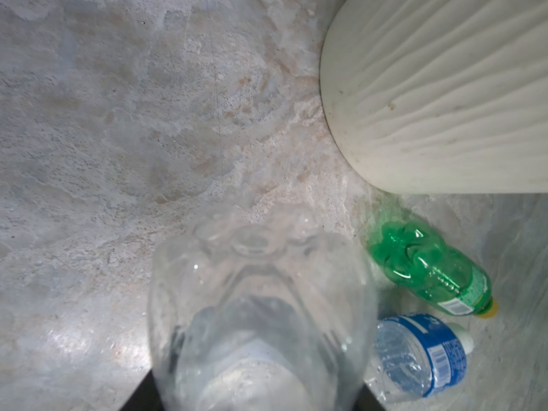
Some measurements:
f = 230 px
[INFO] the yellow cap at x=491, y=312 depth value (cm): 25.3
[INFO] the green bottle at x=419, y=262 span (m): 0.156
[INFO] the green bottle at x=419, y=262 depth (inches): 8.7
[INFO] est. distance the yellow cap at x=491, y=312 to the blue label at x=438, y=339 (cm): 10.3
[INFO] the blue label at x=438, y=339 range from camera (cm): 21.1
